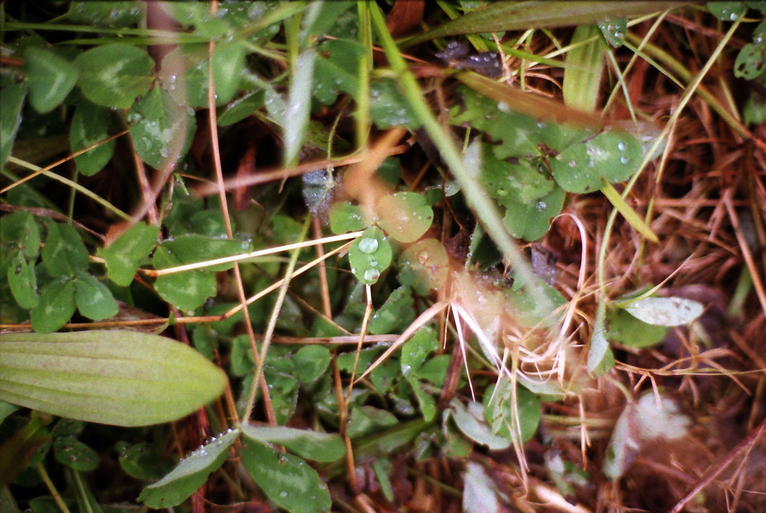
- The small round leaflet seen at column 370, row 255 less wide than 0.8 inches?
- yep
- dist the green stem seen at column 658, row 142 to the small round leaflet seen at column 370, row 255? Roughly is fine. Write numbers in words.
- three inches
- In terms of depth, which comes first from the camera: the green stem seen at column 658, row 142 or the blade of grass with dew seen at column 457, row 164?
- the blade of grass with dew
